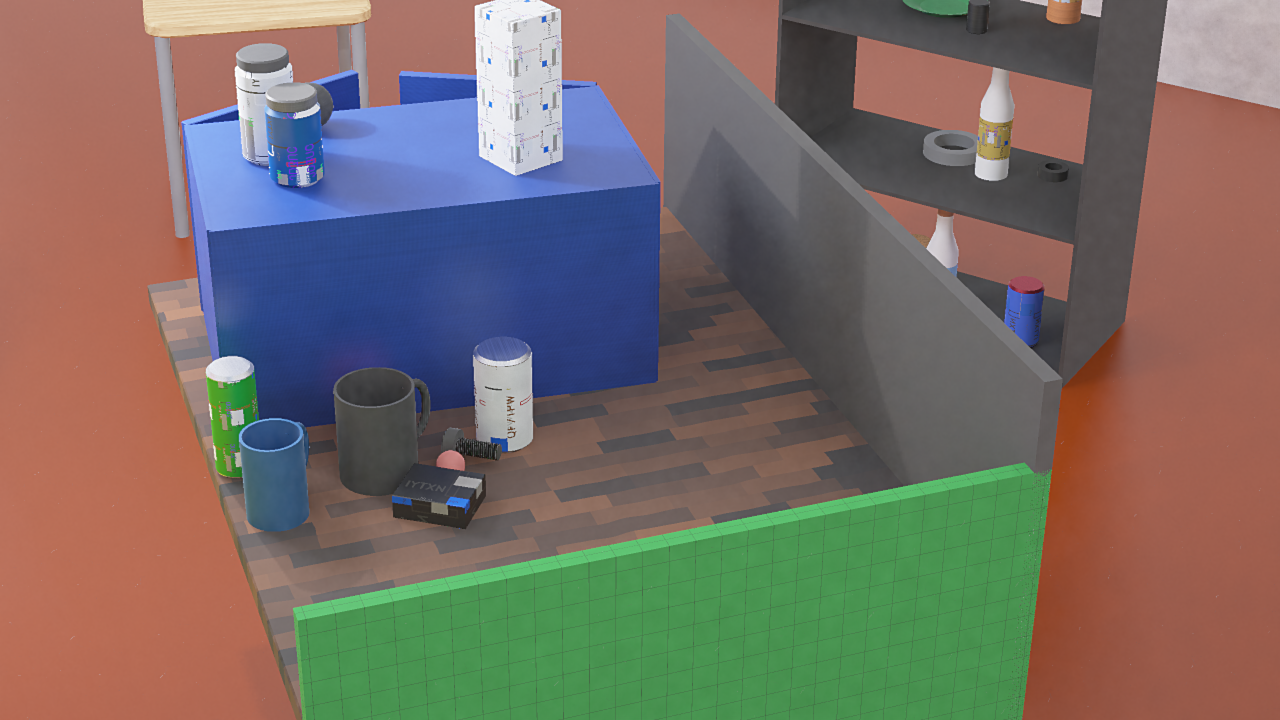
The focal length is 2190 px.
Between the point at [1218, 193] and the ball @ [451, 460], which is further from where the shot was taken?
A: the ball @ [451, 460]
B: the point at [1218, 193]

B

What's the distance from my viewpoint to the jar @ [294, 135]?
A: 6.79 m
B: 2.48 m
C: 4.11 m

B

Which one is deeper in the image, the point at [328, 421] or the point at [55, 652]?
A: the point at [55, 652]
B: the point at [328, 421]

A

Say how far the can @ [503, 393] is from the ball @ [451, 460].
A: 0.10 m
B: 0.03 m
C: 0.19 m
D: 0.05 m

A

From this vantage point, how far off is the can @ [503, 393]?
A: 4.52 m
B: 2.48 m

B

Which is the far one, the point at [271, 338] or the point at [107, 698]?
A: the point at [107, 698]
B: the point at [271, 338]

A

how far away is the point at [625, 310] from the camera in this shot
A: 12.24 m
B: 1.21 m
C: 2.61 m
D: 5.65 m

C

